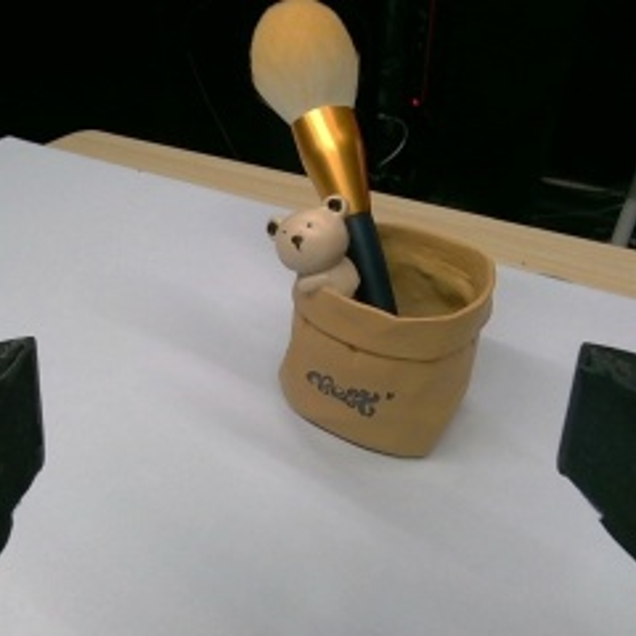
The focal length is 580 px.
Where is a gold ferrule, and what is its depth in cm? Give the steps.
Pixel: (327, 131)
Edges: (304, 168), (364, 153)
Size in the image = sqrt((364 - 304)^2 + (168 - 153)^2) = 62 px
True size ≈ 2.5 cm
Distance from the camera = focal length * true size / size in the image = 580 * 2.5 / 62 = 23.4 cm
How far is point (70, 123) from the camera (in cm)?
125.2
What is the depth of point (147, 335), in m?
0.327
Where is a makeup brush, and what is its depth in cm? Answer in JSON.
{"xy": [303, 51], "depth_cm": 22.8}
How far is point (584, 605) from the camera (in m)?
0.192
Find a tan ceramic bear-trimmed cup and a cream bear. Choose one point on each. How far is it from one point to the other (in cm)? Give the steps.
Tan ceramic bear-trimmed cup: pixel (374, 372), depth ≈ 22.0 cm
Cream bear: pixel (308, 234), depth ≈ 21.0 cm
Gap in the image plane ≈ 5.8 cm
Depth gap = 22.0 - 21.0 = 1.0 cm
Total distance = sqrt(gap in the image plane^2 + depth gap^2) = sqrt(5.8^2 + 1.0^2) = 5.9 cm
